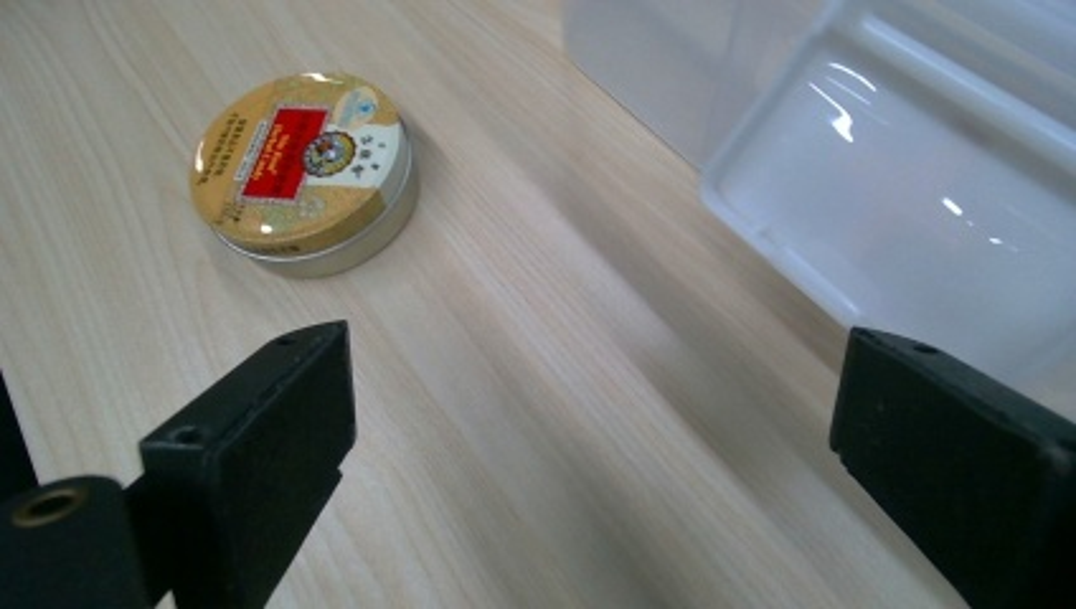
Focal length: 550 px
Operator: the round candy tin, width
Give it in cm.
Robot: 6.7 cm
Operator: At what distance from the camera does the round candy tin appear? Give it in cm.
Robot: 17.0 cm
